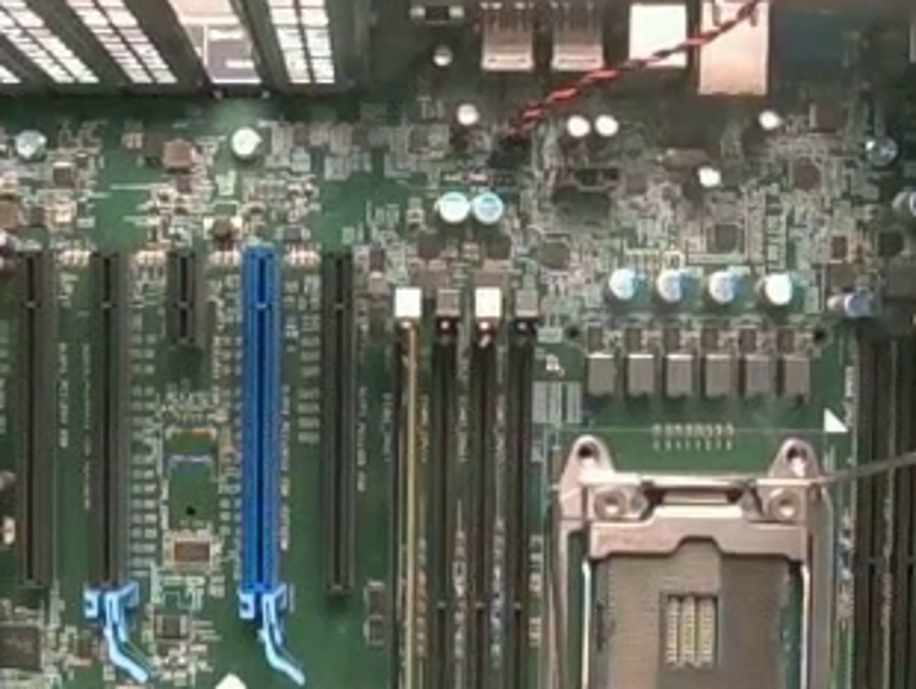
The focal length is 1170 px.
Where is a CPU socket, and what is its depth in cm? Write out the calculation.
Pixel: (689, 649)
Edge pixels: (548, 626), (831, 630)
Span in pixels = sqrt((831 - 548)^2 + (630 - 626)^2) = 283 px
Real span ≈ 7.7 cm
Depth = focal length * real span / span in pixels = 1170 * 7.7 / 283 = 31.8 cm
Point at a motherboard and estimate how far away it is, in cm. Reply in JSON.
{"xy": [432, 427], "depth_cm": 31.5}
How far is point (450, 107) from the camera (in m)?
0.315
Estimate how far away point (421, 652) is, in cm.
31.6
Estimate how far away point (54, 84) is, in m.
0.304
